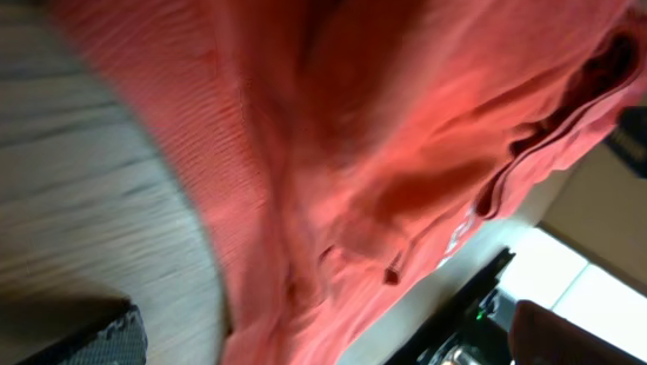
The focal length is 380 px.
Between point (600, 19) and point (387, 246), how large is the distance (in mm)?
104

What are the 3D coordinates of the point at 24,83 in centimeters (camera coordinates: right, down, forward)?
(-4.4, -1.5, 5.7)

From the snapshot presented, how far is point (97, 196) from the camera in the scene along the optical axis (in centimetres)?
7.4

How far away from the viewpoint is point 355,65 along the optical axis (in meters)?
0.087

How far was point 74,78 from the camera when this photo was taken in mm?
61

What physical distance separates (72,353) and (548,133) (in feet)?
0.797

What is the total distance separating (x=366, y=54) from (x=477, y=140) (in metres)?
0.108

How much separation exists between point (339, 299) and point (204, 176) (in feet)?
0.314

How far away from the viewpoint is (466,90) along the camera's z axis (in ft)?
0.414

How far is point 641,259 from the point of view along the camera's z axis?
0.632m

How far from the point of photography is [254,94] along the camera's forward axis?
8.8cm

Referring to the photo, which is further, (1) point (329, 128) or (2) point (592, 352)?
(1) point (329, 128)

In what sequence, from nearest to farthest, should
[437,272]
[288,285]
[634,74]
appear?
1. [288,285]
2. [634,74]
3. [437,272]

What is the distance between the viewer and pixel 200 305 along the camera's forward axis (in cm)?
11.5

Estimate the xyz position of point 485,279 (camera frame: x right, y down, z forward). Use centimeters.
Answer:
(25.0, 15.0, 58.3)

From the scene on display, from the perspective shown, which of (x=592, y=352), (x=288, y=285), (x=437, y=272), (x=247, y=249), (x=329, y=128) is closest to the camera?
(x=592, y=352)

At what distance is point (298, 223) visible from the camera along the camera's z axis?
11.4 centimetres

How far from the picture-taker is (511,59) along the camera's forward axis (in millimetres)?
123

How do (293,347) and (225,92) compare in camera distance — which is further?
(293,347)

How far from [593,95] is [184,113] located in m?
0.224

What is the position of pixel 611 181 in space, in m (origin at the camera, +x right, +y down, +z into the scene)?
(0.506, -0.001, 0.658)

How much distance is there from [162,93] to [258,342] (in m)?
0.114

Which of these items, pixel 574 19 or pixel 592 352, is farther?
pixel 574 19
